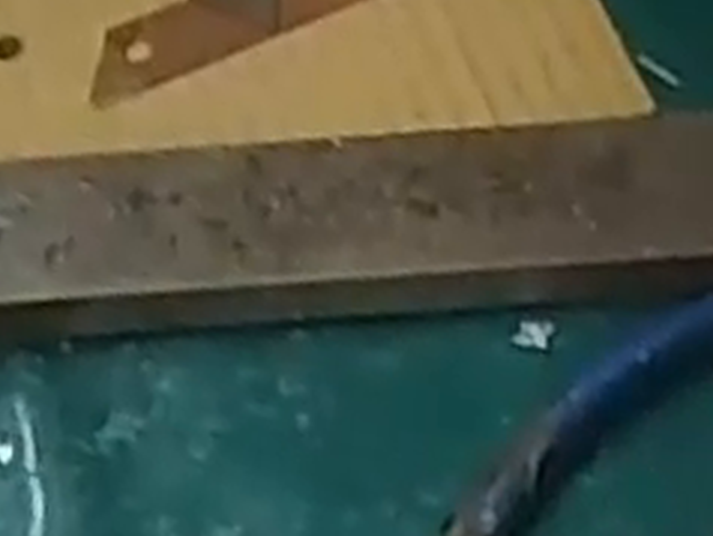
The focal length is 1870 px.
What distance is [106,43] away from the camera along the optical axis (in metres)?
0.369

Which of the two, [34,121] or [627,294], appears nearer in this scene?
[627,294]

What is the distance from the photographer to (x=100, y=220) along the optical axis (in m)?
0.332

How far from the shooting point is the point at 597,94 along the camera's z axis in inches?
13.73

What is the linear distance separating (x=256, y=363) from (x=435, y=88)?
0.065m

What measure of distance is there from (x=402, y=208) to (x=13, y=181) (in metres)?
0.070

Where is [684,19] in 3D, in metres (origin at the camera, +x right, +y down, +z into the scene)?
(0.064, -0.049, 0.362)

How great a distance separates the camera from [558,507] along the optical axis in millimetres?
308

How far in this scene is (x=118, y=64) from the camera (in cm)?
36.8

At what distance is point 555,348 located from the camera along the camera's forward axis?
0.327 metres

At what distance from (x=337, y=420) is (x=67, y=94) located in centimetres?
9.2

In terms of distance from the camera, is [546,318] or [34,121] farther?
[34,121]

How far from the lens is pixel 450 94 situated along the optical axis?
0.353 m

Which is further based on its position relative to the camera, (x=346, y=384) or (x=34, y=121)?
(x=34, y=121)

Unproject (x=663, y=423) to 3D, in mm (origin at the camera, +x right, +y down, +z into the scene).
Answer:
(51, 26, 310)

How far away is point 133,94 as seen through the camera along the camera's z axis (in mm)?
364

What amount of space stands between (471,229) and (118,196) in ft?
0.208

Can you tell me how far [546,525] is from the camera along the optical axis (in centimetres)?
30.8

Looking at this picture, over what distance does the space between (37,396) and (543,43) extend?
0.116 metres

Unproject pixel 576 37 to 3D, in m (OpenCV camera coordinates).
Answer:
(0.042, -0.044, 0.356)
